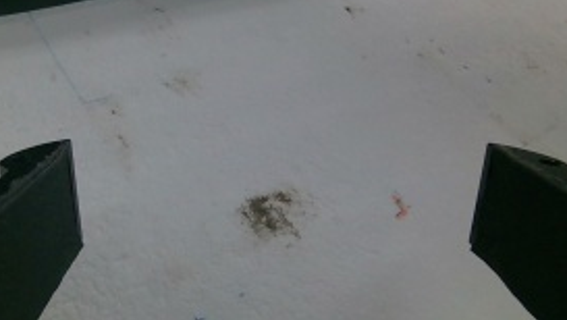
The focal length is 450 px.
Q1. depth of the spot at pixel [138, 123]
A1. 17.7 cm

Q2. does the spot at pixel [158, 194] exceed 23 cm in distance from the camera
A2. no

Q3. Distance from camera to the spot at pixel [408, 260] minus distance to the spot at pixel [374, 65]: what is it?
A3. -7.0 cm

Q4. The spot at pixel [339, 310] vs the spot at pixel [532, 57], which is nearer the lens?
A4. the spot at pixel [339, 310]

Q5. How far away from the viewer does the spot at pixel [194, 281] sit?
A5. 14.5 cm

